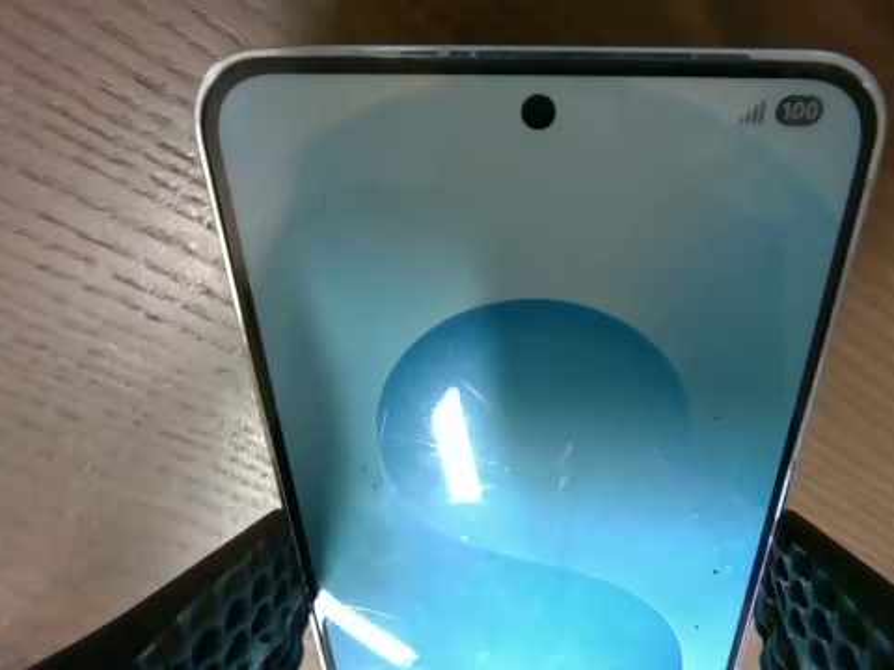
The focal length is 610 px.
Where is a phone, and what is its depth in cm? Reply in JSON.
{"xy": [539, 229], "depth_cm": 6.6}
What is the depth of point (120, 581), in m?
0.135
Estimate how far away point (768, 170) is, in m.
0.062
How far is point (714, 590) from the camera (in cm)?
9.3
